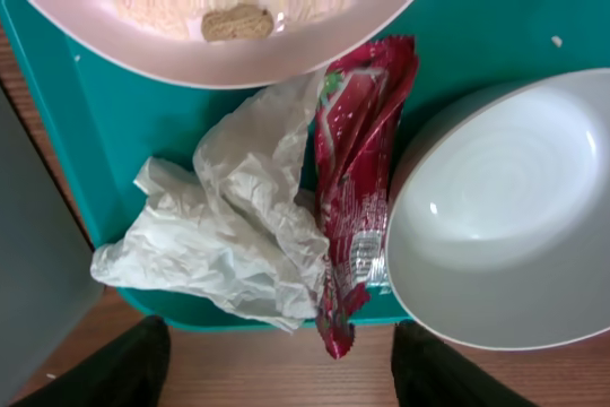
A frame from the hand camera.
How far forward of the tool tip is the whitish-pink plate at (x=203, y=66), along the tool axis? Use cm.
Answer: 8.8 cm along the approach axis.
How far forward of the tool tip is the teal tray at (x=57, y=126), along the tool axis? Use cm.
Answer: 9.2 cm along the approach axis.
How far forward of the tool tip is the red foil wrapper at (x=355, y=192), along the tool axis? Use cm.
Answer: 8.4 cm along the approach axis.
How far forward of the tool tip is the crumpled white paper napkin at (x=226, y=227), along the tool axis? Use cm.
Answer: 6.8 cm along the approach axis.
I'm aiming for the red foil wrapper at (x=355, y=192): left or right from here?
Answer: Right, judging by the image.
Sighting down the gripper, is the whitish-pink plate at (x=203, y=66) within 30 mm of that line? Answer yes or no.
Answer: No.
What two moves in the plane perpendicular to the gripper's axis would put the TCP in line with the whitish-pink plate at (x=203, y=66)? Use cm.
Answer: You'd move 3.1 cm left and 5.7 cm up.
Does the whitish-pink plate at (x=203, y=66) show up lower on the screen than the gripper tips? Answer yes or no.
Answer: No.
